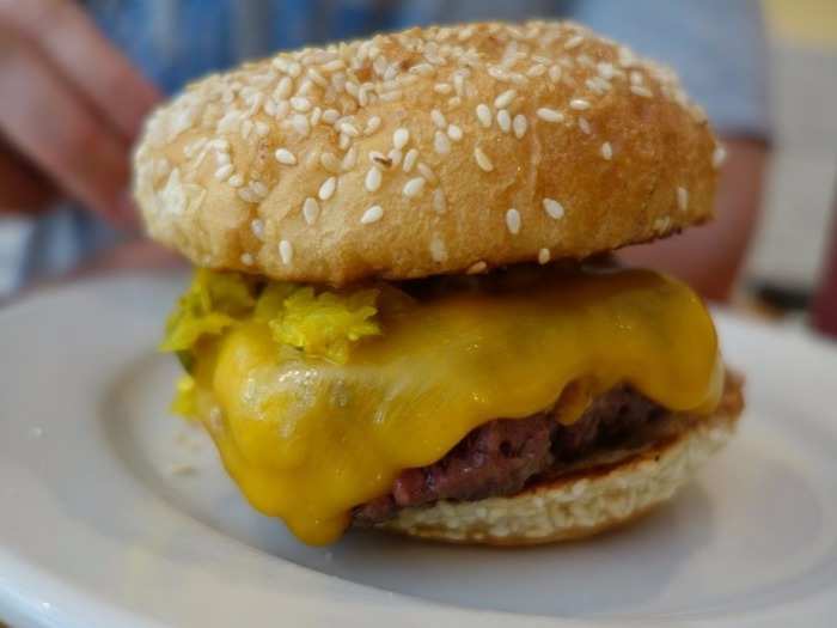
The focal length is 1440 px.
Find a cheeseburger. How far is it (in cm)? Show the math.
Location: (440, 280)
Edges: (139, 175), (737, 385)
Apparent size = √((737 − 139)² + (385 − 175)²) = 634 px
Actual size ≈ 11.2 cm
Depth = focal length × actual size / apparent size = 1440 × 11.2 / 634 = 25.4 cm
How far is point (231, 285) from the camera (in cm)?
27.6
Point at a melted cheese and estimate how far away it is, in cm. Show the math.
Location: (443, 385)
Edges: (217, 443), (708, 317)
Apparent size = √((708 − 217)² + (443 − 317)²) = 507 px
Actual size ≈ 8.9 cm
Depth = focal length × actual size / apparent size = 1440 × 8.9 / 507 = 25.3 cm
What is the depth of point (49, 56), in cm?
37.2
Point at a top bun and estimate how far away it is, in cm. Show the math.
Location: (426, 156)
Edges: (139, 175), (713, 136)
Apparent size = √((713 − 139)² + (175 − 136)²) = 575 px
Actual size ≈ 10.1 cm
Depth = focal length × actual size / apparent size = 1440 × 10.1 / 575 = 25.3 cm
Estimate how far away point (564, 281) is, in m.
0.271
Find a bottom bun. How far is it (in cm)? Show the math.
Location: (578, 494)
Edges: (377, 526), (732, 433)
Apparent size = √((732 − 377)² + (526 − 433)²) = 367 px
Actual size ≈ 6.8 cm
Depth = focal length × actual size / apparent size = 1440 × 6.8 / 367 = 26.7 cm
